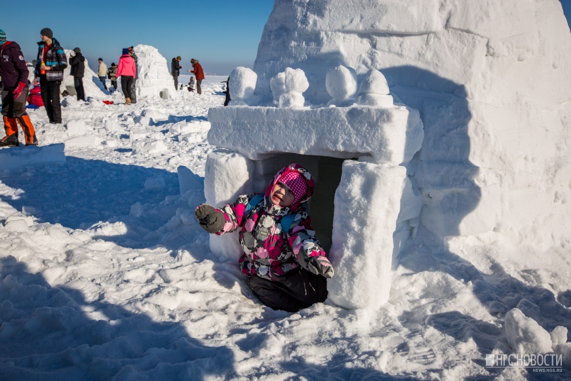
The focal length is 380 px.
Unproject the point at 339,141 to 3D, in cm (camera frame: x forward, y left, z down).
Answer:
(253, -36, -33)

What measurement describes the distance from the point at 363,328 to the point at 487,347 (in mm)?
712

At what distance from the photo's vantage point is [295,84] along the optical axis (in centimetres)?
284

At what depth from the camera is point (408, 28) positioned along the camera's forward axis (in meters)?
3.04

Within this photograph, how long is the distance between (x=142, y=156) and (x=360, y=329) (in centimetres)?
625

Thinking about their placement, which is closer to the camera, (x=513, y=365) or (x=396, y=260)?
(x=513, y=365)

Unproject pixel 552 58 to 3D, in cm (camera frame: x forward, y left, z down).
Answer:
(367, -260, -128)

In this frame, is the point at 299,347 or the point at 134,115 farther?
the point at 134,115

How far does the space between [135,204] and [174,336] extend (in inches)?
118

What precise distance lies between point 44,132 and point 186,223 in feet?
20.4

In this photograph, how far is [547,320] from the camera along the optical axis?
8.04ft

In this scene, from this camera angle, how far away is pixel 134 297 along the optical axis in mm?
2627

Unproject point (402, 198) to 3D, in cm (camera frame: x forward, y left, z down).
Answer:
(302, -94, 6)

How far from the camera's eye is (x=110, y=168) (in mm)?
6734

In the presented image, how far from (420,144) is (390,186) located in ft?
2.46

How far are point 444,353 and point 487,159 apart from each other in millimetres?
1775

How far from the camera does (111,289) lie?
267 cm

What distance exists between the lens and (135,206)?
479 centimetres

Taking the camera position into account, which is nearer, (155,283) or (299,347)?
(299,347)

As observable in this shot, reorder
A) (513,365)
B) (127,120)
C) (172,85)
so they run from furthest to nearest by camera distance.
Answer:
(172,85) > (127,120) > (513,365)

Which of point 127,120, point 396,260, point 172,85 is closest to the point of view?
point 396,260

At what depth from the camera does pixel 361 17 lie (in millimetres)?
3127

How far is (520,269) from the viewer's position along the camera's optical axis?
3033mm
